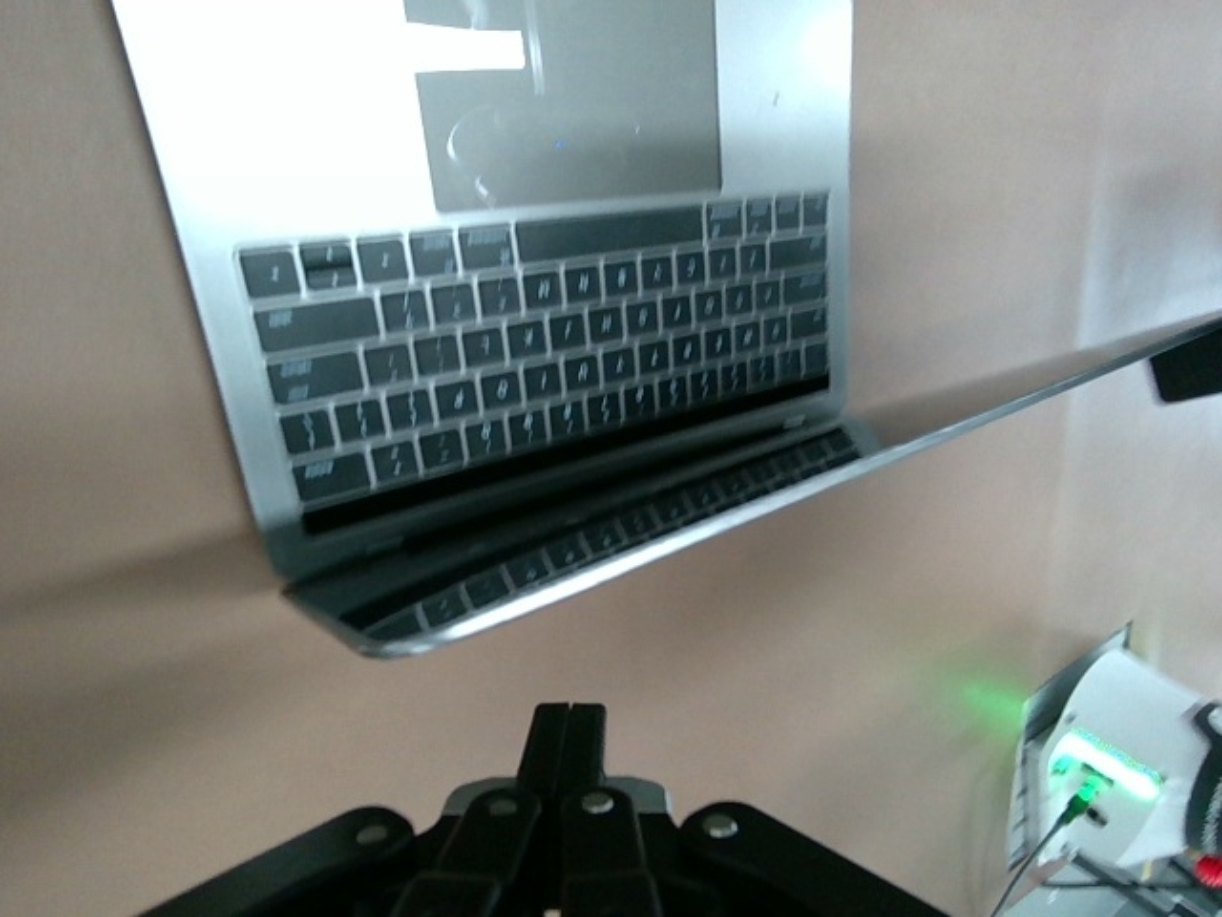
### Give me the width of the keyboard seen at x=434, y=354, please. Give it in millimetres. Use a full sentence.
To fit around the keyboard seen at x=434, y=354, the fingers should spread 103 mm.

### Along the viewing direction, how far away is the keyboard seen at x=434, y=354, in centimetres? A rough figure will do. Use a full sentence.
The keyboard seen at x=434, y=354 appears at a camera distance of 29 cm.

